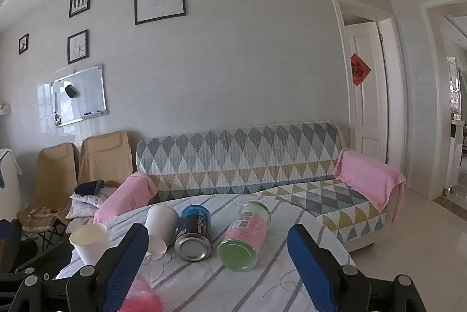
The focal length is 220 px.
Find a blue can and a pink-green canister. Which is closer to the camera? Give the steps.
Blue can: pixel (192, 245), depth ≈ 34.3 cm
Pink-green canister: pixel (239, 249), depth ≈ 30.7 cm
Depths: 30.7 < 34.3
Answer: pink-green canister
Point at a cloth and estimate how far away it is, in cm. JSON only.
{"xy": [363, 173], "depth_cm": 116.6}
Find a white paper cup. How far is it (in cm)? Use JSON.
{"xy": [91, 241], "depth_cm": 29.4}
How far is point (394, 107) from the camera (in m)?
1.775
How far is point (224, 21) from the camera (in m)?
1.389
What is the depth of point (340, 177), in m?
1.435
